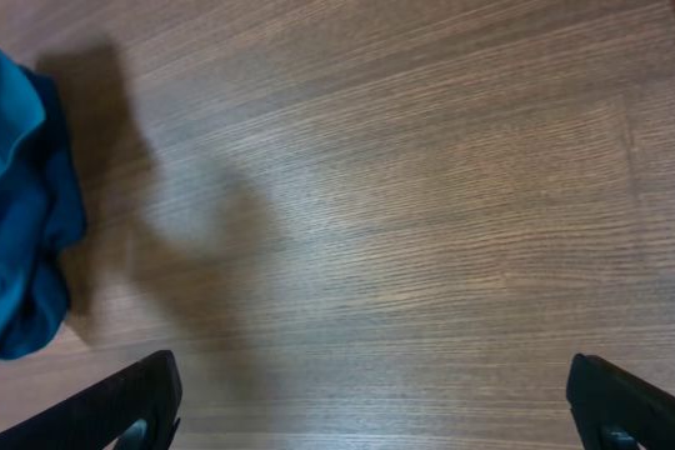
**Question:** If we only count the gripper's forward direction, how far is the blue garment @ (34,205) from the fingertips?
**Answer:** 20.7 cm

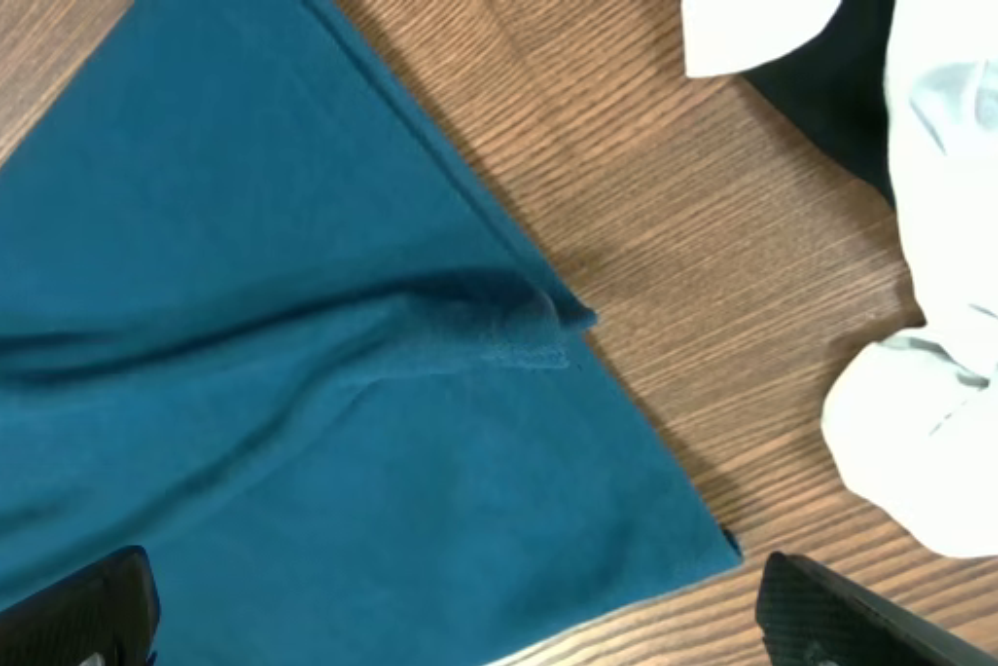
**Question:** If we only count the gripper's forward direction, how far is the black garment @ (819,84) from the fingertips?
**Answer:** 13.5 cm

